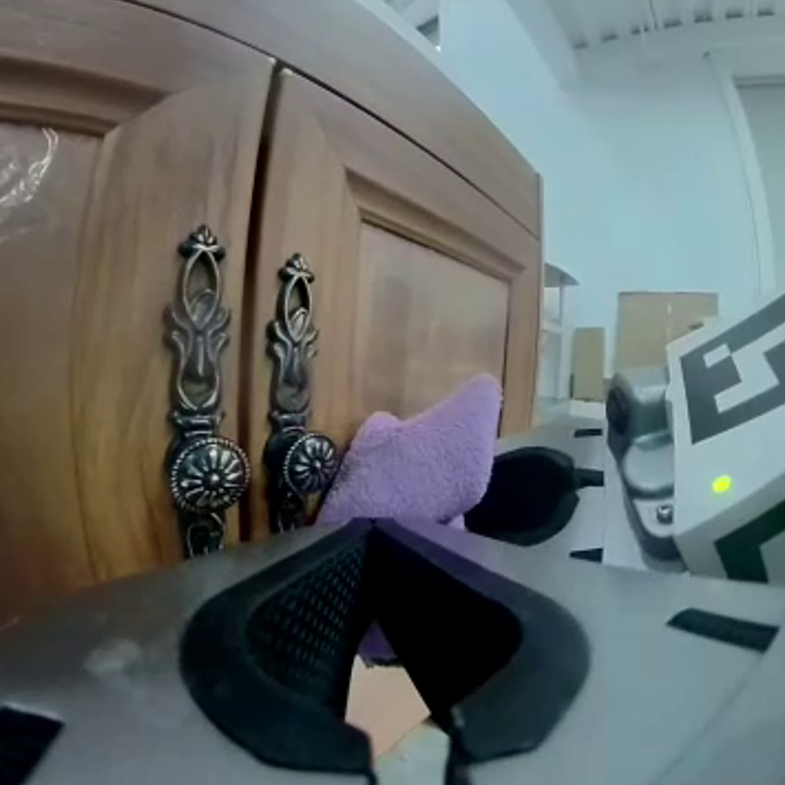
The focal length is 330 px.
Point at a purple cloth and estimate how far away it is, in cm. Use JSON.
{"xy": [425, 465], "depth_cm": 12.0}
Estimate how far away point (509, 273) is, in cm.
25.5
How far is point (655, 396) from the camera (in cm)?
9.1
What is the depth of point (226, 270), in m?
0.103
